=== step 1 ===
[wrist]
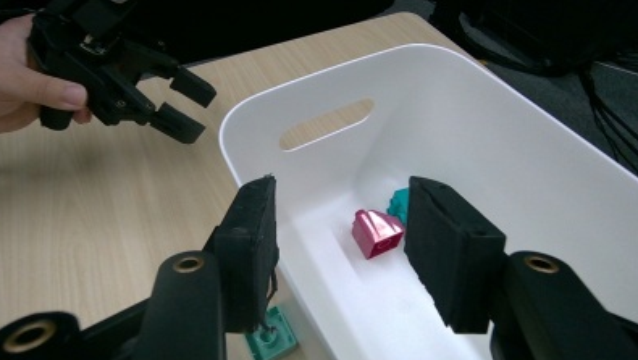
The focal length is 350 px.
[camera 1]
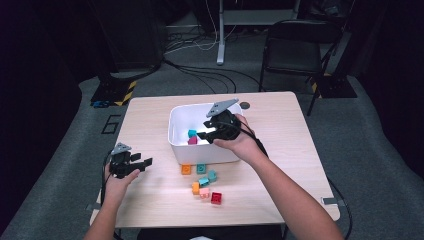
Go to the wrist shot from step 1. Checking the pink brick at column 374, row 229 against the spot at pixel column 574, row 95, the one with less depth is the pink brick at column 374, row 229.
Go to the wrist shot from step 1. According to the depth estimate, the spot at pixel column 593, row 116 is 137.9 centimetres from the camera.
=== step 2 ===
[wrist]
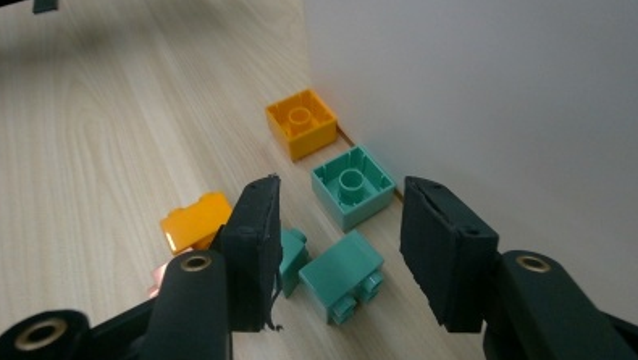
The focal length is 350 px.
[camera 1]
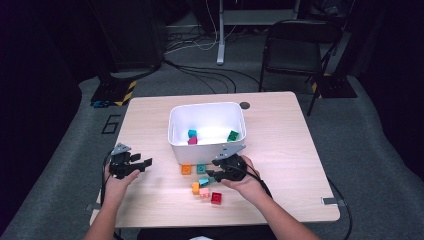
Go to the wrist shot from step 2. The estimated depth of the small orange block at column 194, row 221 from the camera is 15.9 centimetres.
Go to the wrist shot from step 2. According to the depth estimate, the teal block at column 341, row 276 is 14.2 centimetres from the camera.
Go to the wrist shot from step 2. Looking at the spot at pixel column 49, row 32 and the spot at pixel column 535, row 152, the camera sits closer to the spot at pixel column 535, row 152.
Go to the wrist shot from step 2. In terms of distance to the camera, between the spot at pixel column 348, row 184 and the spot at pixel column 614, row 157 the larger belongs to the spot at pixel column 348, row 184.
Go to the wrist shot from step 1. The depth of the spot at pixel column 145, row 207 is 32.9 centimetres.
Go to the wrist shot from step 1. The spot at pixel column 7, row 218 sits 31.4 centimetres from the camera.
